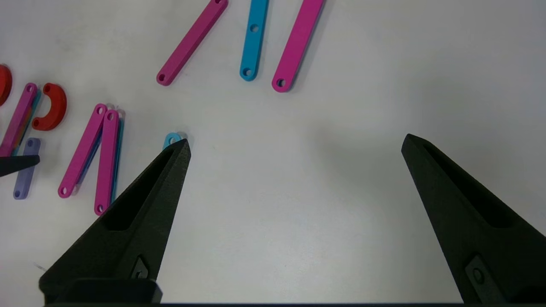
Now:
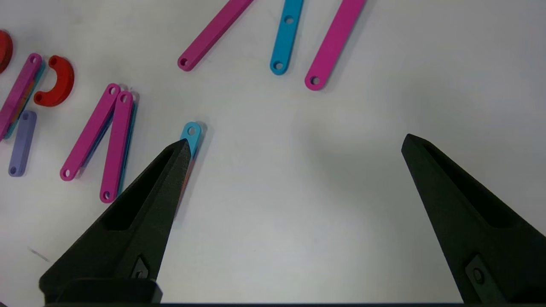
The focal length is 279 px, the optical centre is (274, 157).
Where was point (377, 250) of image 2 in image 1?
[352, 240]
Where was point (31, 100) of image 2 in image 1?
[30, 127]
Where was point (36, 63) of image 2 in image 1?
[32, 91]
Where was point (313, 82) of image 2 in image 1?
[280, 84]
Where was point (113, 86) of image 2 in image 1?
[100, 106]
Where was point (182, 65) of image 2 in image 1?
[161, 80]
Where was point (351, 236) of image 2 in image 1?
[327, 229]
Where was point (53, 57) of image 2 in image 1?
[47, 84]
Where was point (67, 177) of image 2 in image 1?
[65, 194]
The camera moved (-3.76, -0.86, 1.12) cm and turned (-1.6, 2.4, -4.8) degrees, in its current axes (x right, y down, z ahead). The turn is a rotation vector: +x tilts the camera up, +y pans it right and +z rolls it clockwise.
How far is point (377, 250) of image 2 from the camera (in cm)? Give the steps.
Match in image 1: (352, 240)
Lens distortion: small
With the camera's turn undone = (352, 240) rotated by (1.6, -2.4, 4.8) degrees = (332, 236)
Shift in x = 332 - 377 = -45 px
Pixels from centre = 332 - 274 = 58 px
Depth = (focal length * move right - pixels from centre * move ahead) / shift = (279 * (-3.76) - 58 * 1.12) / (-45) = (-1049.04 - 64.96) / (-45) = -1114 / (-45) = 24.8 cm
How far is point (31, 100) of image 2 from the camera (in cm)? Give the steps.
Match in image 1: (30, 127)
Lens distortion: small
With the camera's turn undone = (30, 127) rotated by (1.6, -2.4, 4.8) degrees = (11, 96)
Shift in x = 11 - 31 = -20 px
Pixels from centre = 11 - 274 = -263 px
Depth = (focal length * move right - pixels from centre * move ahead) / shift = (279 * (-3.76) - (-263) * 1.12) / (-20) = (-1049.04 - (-294.56)) / (-20) = -754.48 / (-20) = 37.7 cm
